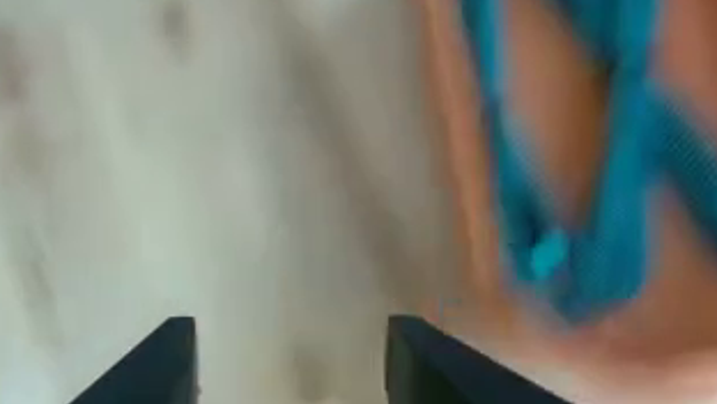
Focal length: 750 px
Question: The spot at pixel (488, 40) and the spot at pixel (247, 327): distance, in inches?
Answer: It's about 5.5 inches.

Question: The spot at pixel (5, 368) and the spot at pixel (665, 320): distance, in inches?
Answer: It's about 9.4 inches.

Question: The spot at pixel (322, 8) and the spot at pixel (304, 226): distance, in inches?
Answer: It's about 3.5 inches.

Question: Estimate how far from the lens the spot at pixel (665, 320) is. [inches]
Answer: It's roughly 11.5 inches from the lens.

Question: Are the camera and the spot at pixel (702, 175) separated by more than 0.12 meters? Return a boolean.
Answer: True

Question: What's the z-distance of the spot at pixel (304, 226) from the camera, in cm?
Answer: Looks like 27.8 centimeters.

